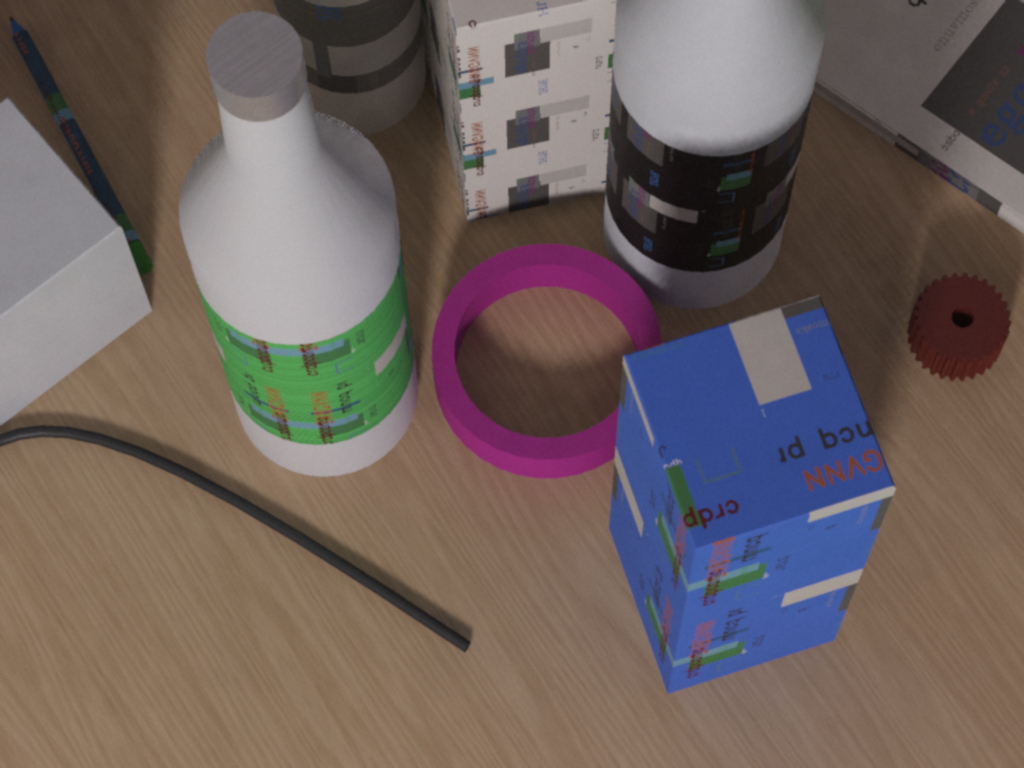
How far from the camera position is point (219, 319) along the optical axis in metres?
0.962

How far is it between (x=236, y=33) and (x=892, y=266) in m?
0.390

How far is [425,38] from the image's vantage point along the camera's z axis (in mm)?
1139

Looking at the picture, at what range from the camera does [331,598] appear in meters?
1.076

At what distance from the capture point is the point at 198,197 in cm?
91.1

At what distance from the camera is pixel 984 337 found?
1.089m

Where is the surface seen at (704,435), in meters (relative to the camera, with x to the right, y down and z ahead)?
(0.064, 0.017, 0.889)

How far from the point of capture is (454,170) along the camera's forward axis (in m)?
1.140

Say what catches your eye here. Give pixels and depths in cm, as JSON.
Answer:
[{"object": "pen", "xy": [78, 143], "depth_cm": 113.9}, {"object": "box", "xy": [744, 491], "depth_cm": 88.2}]

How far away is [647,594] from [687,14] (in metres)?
0.236

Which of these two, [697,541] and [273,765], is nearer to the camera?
[697,541]

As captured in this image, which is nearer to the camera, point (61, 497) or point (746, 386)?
point (746, 386)

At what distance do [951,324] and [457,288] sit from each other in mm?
203

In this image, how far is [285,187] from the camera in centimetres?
88.0

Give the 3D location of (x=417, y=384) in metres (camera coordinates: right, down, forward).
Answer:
(-0.039, 0.000, 1.105)

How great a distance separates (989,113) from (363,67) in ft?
0.883

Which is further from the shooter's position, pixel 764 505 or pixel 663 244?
pixel 663 244

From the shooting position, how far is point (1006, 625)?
106.9cm
